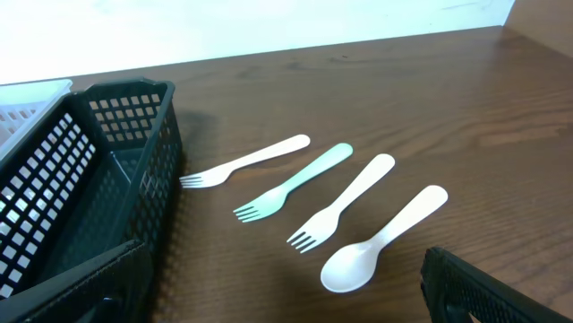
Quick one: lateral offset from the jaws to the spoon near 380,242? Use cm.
right by 8.4 cm
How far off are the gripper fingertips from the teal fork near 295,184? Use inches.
8.6 in
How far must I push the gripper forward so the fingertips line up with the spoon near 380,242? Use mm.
130 mm
